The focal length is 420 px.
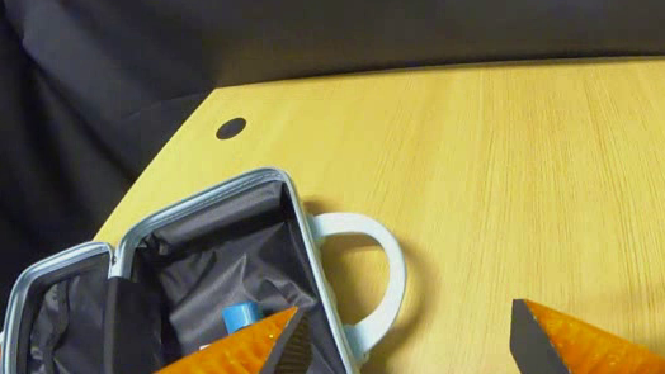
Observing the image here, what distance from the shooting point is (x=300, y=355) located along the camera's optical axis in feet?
0.464

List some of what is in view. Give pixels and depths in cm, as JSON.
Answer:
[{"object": "blue-capped product", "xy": [241, 316], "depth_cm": 37.3}, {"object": "wooden table", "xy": [608, 207], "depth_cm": 34.5}]

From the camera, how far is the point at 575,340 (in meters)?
0.106

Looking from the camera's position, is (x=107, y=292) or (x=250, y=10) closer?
(x=107, y=292)

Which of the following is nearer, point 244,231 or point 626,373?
point 626,373

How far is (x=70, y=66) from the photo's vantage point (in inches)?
32.03

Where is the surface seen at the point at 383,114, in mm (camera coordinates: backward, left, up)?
(-574, -72, 117)

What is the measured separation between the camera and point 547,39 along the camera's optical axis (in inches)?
19.53

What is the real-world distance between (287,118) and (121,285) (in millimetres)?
397

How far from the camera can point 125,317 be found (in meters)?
0.351

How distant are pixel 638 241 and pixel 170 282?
0.504 m

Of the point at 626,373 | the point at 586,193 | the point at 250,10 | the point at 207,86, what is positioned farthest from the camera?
the point at 207,86

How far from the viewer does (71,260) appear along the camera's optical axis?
0.460 meters

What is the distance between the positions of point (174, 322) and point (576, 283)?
406 millimetres

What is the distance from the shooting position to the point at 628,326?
26.1cm

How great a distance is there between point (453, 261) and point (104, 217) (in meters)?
1.031

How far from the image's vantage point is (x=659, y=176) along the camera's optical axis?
33.8cm

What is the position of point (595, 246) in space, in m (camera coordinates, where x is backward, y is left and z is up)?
(-0.326, -0.243, -0.072)
